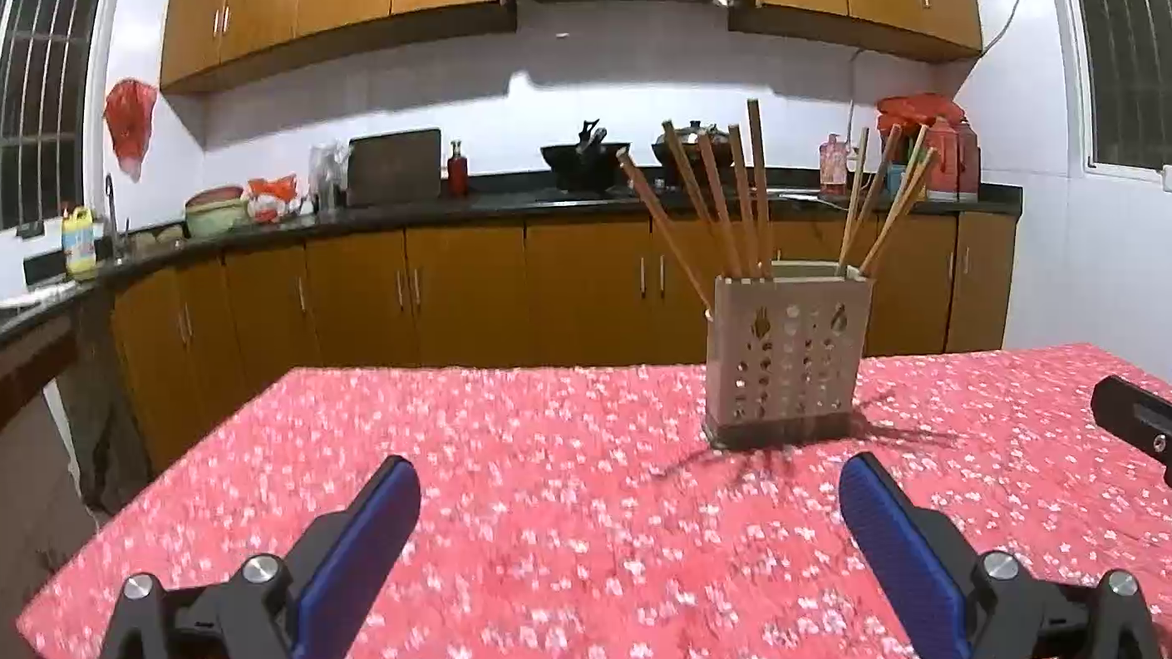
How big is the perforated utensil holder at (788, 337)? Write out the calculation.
Real span: about 15.6 cm
Edge pixels: (781, 444), (793, 262)
Apparent span = sqrt((793 - 781)^2 + (444 - 262)^2) = 182 px
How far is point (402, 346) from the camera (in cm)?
153.2
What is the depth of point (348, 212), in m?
1.677
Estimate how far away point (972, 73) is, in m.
1.750
